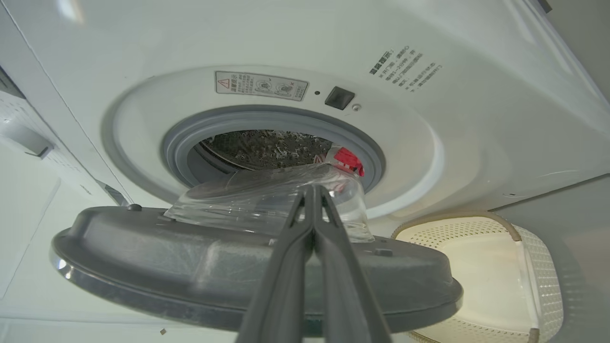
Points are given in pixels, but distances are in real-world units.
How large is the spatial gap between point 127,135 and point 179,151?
52 mm

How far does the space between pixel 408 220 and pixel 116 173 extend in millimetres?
445

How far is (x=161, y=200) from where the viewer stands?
0.394m

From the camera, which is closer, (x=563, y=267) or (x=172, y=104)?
(x=172, y=104)

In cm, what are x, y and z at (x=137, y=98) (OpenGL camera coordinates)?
(-13.4, 5.7, -19.1)

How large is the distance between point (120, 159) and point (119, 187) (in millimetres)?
91

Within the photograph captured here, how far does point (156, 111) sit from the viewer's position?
0.207 meters

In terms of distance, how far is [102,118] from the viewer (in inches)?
8.24

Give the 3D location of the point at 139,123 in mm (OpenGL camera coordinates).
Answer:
(-155, 43, -224)

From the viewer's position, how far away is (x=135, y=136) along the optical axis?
248mm

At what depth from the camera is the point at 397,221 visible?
1.338ft

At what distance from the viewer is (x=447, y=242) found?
0.401 m

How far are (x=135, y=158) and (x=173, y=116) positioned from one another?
0.132 meters

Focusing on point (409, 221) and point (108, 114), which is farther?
point (409, 221)

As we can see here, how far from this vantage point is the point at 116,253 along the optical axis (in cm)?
14.1

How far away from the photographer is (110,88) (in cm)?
17.4
